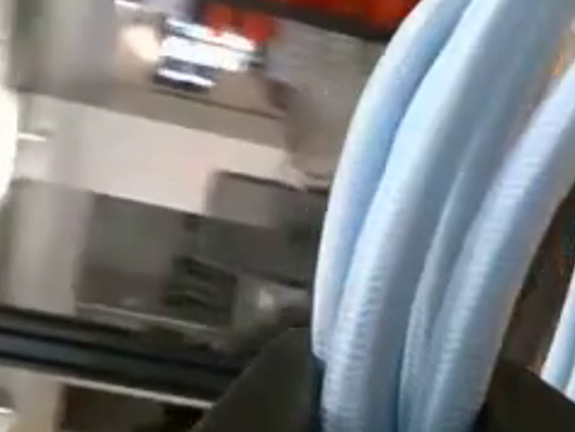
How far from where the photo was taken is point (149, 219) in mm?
4570

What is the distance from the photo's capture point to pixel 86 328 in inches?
22.60

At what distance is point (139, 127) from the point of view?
14.463 ft

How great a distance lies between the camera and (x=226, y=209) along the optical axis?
3.569 m

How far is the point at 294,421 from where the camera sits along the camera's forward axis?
0.075 m

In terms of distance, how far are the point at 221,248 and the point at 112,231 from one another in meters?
1.295

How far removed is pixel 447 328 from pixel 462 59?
0.029m

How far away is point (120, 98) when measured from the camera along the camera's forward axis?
4.373 m

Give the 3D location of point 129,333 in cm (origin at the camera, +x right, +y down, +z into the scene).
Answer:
(-11.6, 8.7, 57.7)

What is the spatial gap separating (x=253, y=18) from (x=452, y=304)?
2.597 m

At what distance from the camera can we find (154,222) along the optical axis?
4.576m

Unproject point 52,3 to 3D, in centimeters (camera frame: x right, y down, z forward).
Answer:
(-126.1, -113.6, 420.9)

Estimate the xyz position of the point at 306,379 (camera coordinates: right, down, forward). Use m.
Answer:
(0.002, 0.018, 0.086)

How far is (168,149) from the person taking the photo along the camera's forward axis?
4.436 m

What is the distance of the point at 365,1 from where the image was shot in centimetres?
249.2

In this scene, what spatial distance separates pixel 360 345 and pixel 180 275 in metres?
4.634
